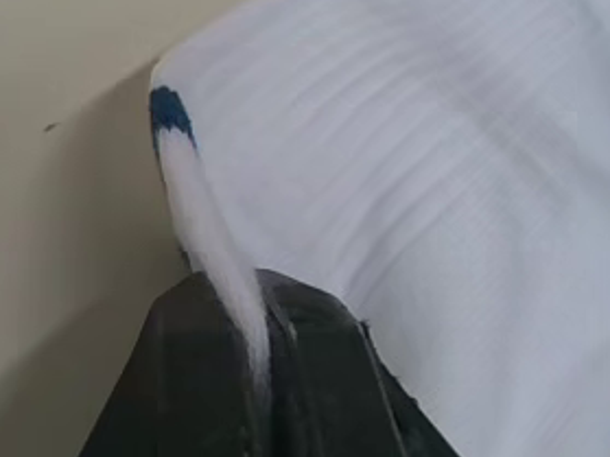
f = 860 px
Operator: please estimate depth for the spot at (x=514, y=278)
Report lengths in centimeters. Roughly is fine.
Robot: 13 centimeters
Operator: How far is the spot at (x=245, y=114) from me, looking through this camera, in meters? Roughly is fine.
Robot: 0.12 meters
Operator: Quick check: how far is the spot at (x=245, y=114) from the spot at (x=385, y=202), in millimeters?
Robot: 22 millimeters
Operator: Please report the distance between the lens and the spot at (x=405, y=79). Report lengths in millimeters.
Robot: 133 millimeters
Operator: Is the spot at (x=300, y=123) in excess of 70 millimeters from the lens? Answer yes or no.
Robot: yes
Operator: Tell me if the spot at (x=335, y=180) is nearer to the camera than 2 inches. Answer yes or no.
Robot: no
